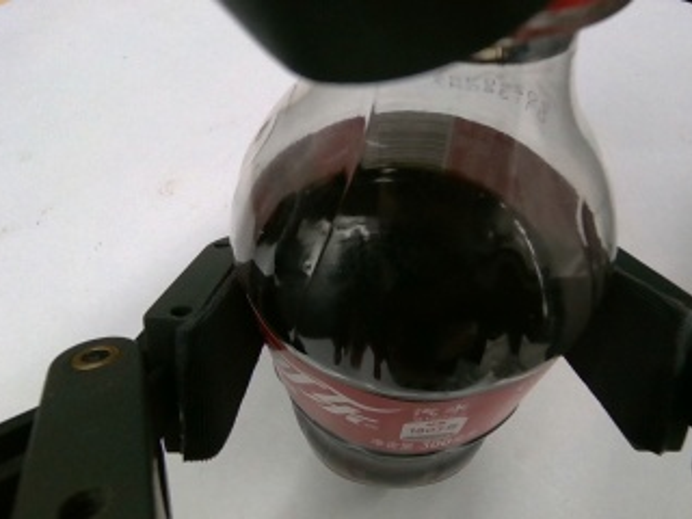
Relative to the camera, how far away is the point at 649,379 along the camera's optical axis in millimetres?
78

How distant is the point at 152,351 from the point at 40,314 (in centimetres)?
16.7

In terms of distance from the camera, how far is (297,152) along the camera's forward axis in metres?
0.074

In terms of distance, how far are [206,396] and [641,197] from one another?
0.252 metres

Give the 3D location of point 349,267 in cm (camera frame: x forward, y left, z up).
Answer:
(6.9, -0.1, -0.1)

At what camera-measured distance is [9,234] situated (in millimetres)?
233

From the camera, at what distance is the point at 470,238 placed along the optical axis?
0.217 feet

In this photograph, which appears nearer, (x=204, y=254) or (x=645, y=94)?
(x=204, y=254)

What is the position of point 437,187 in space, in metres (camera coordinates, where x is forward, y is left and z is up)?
(0.066, -0.013, 0.010)

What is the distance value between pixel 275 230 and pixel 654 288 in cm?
6.6

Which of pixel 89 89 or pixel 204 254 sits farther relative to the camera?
pixel 89 89

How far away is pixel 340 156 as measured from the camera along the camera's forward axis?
6.9 centimetres

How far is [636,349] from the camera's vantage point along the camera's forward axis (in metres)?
0.081

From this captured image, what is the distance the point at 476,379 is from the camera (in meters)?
0.071

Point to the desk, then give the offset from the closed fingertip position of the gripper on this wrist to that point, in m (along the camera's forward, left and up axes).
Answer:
(55, 163), offset (0.147, 0.171, 0.053)

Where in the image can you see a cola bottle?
[418, 293]

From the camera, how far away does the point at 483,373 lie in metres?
0.071

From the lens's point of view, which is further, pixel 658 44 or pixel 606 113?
pixel 658 44

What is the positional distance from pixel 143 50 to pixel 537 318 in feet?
1.061
